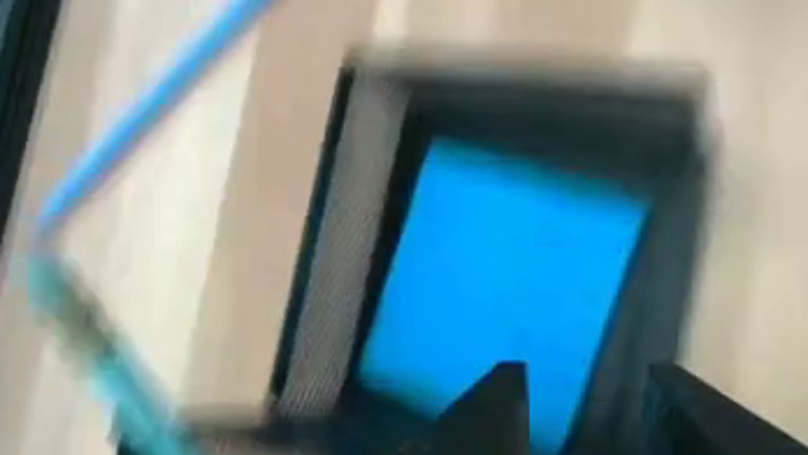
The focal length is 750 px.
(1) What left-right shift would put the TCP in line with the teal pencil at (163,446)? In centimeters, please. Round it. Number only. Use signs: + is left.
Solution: +8
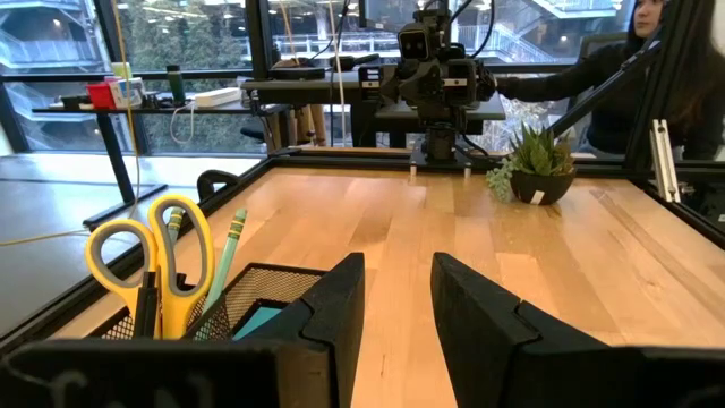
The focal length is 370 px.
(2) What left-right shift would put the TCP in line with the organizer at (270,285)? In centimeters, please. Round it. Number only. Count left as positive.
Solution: +11
